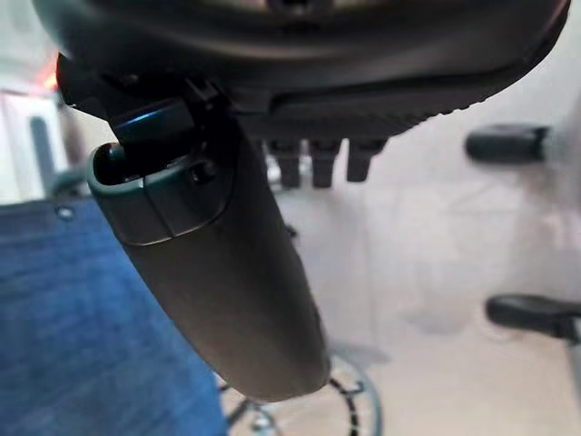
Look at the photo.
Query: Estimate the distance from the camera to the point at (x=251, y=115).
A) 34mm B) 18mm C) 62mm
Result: C
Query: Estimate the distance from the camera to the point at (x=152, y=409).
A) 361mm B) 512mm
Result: A
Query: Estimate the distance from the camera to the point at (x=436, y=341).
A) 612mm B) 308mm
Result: A
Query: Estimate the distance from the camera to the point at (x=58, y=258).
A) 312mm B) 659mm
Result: A
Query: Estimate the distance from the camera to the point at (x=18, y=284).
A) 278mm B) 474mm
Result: A
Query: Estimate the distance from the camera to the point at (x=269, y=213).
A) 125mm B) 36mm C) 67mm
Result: C
